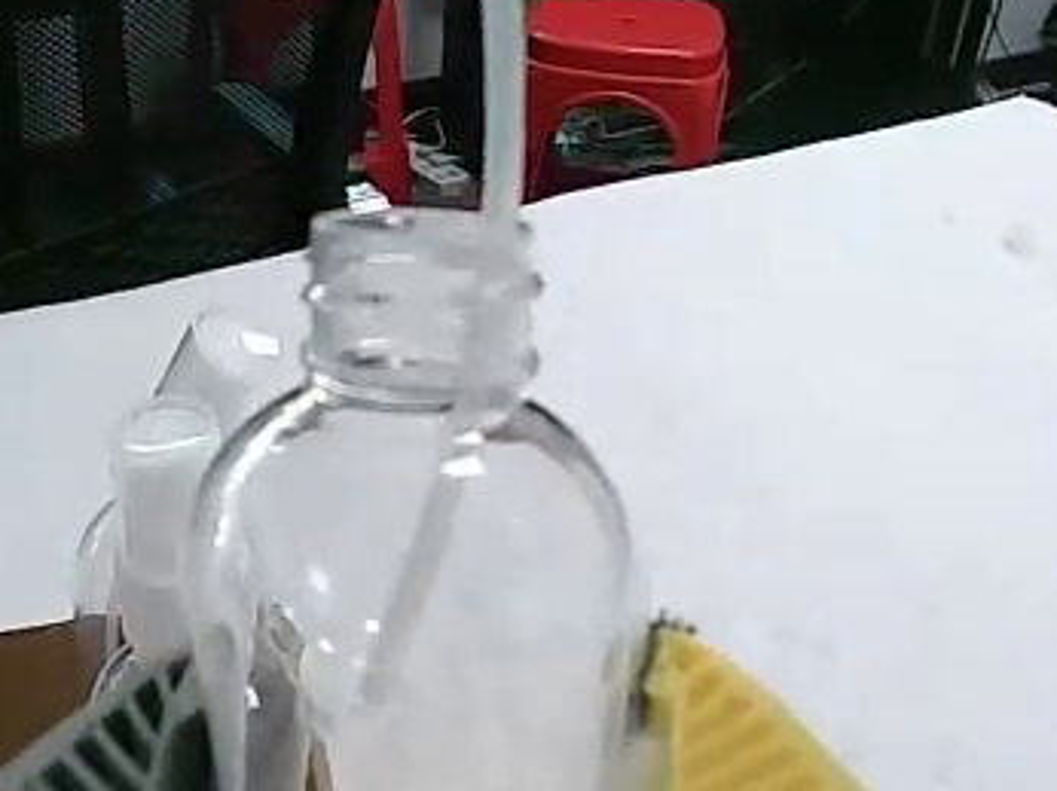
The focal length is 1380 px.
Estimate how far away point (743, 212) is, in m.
0.61
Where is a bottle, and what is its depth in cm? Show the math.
Position in the image: (407, 535)
Opposite edges: (200, 659), (633, 659)
Span in pixels = 633 − 200 = 433 px
True span ≈ 4.0 cm
Depth = focal length × true span ÷ span in pixels = 1380 × 4.0 ÷ 433 = 12.7 cm
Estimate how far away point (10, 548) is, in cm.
43.6
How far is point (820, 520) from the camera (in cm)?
44.7
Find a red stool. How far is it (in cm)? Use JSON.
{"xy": [618, 68], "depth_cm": 184.5}
